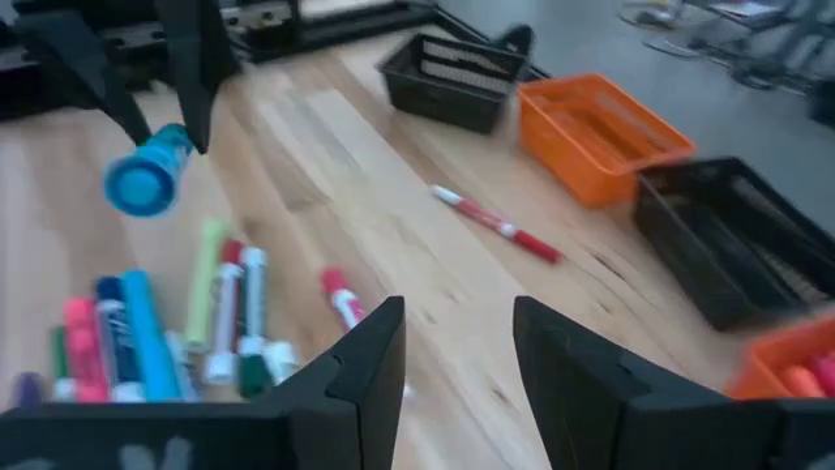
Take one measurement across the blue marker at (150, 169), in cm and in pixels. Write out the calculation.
Actual span ≈ 1.8 cm
Edges: (137, 151), (172, 199)
Span in pixels = √((172 - 137)² + (199 - 151)²) = 59 px
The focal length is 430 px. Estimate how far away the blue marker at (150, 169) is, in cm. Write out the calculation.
Distance = focal length · actual span / span in pixels = 430 · 1.8 / 59 = 13.1 cm
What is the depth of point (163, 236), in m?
0.367
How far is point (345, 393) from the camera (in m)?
0.060
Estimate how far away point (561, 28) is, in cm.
279.3
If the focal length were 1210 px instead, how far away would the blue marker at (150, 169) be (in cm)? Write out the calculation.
Distance = focal length · actual span / span in pixels = 1210 · 1.8 / 59 = 36.9 cm
